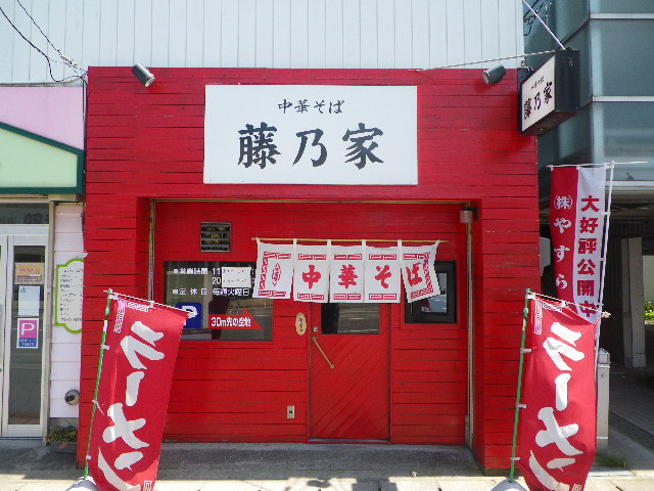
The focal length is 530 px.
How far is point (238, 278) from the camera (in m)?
5.066
